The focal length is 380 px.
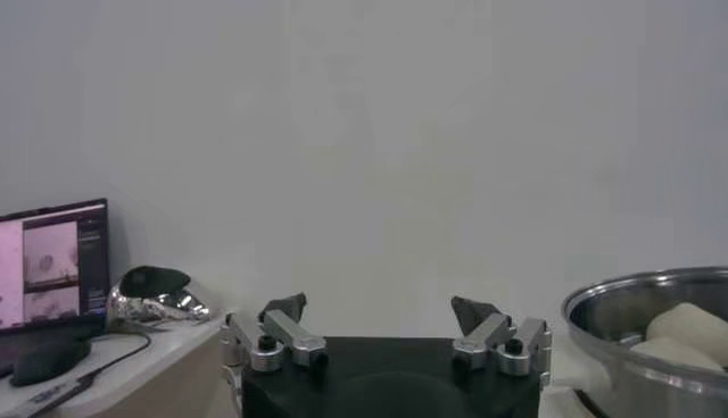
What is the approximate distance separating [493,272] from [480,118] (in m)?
0.27

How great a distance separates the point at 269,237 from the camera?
71.9 centimetres

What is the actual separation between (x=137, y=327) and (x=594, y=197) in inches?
32.51

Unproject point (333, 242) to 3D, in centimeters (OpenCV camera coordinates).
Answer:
(-6.0, 6.0, 70.1)

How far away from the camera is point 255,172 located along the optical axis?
0.72m

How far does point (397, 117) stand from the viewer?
0.67 metres

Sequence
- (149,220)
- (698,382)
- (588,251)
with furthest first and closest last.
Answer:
(149,220)
(588,251)
(698,382)

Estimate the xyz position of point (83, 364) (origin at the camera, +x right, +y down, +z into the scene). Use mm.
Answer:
(-401, 218, 525)

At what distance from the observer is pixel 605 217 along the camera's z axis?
24.92 inches

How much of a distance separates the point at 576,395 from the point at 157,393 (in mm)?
784

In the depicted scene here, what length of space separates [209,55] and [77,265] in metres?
0.49

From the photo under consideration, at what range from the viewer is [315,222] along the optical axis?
27.73 inches

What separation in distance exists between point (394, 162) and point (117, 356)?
1.726ft

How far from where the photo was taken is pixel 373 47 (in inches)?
26.53

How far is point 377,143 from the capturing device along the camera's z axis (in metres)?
0.68

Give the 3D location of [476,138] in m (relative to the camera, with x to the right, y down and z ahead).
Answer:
(0.194, -0.127, 0.657)

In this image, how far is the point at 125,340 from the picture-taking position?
60.9cm

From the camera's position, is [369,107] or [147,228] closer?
[369,107]

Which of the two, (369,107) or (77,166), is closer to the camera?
(369,107)

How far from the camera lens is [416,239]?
0.68 meters

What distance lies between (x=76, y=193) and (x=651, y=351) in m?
0.98

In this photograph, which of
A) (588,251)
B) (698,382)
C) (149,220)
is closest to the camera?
(698,382)

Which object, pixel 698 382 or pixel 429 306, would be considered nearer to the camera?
pixel 698 382
